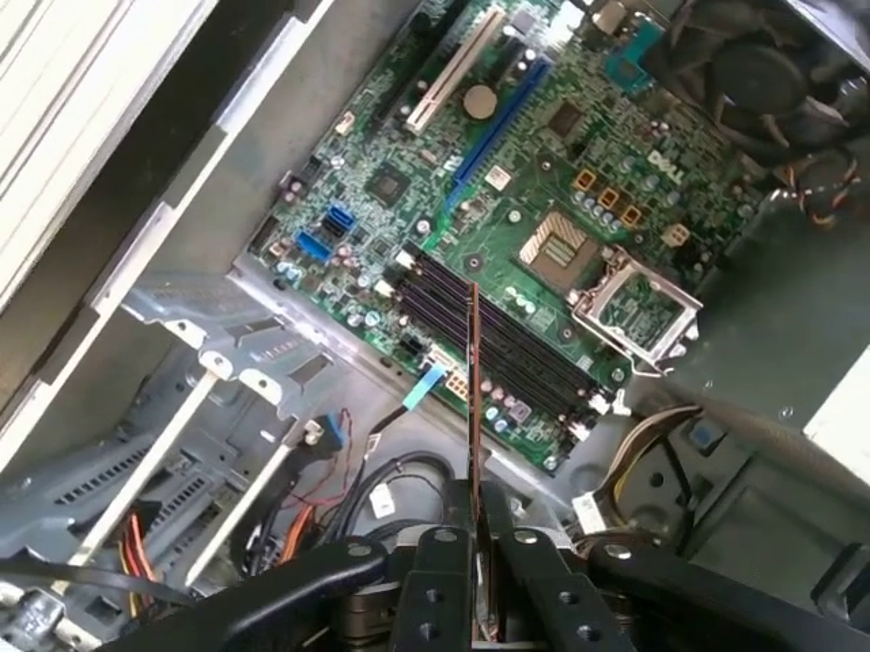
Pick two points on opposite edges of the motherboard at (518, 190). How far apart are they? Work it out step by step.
Real span ~ 24.6 cm
Endpoints: (364, 82), (694, 314)
Span in pixels = sqrt((694 - 364)**2 + (314 - 82)**2) = 403 px
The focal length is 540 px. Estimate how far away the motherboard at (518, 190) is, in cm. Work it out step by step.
Depth = focal length * real span / span in pixels = 540 * 24.6 / 403 = 33.0 cm
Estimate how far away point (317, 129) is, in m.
0.32
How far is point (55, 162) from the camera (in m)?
0.17
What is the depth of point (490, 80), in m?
0.33
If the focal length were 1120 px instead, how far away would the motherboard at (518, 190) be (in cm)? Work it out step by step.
Depth = focal length * real span / span in pixels = 1120 * 24.6 / 403 = 68.4 cm
